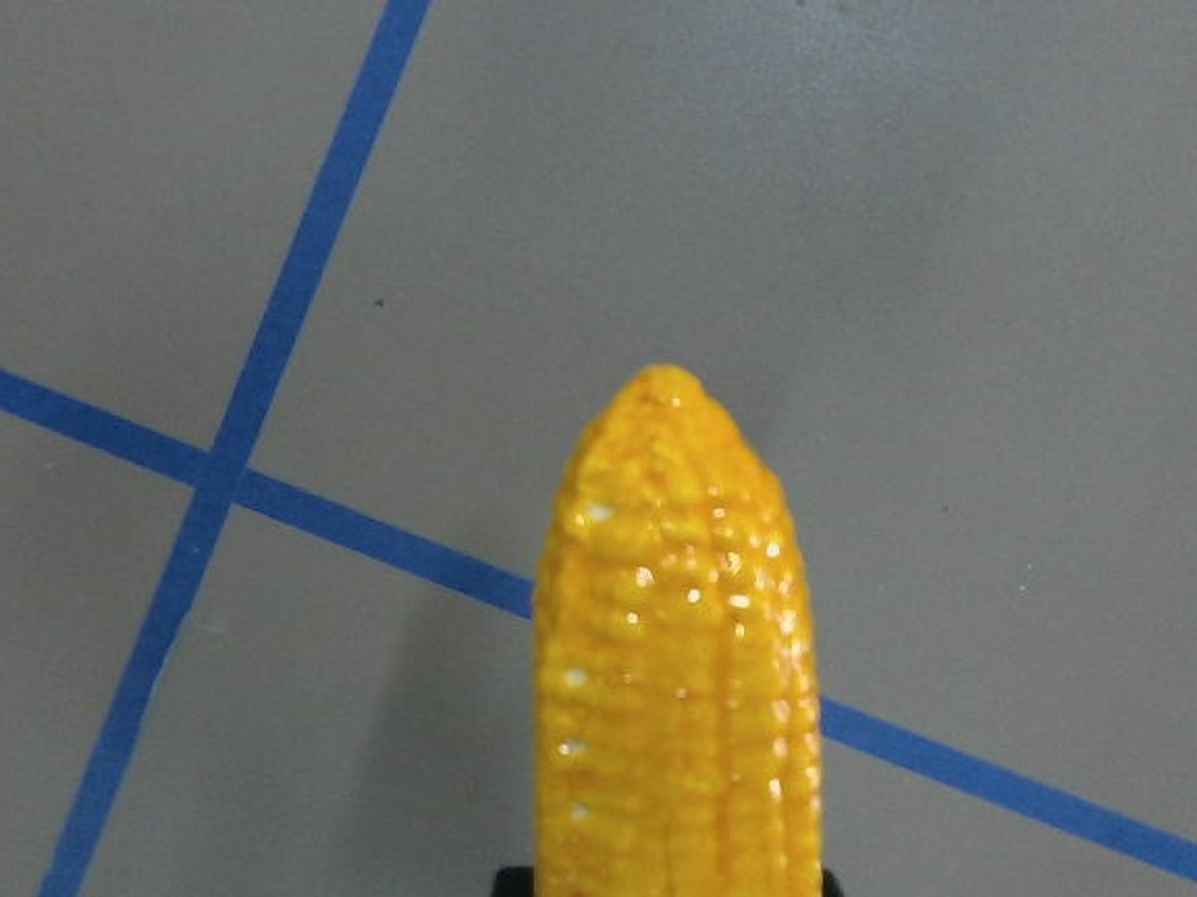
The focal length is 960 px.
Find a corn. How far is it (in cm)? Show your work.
Position in the image: (674, 667)
Endpoints: (537, 632), (811, 630)
Span in the image = √((811 - 537)² + (632 - 630)²) = 274 px
Actual span ≈ 3.8 cm
Depth = focal length · actual span / span in the image = 960 · 3.8 / 274 = 13.3 cm
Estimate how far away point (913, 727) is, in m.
0.26
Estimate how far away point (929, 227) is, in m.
0.25
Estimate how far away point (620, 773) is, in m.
0.12
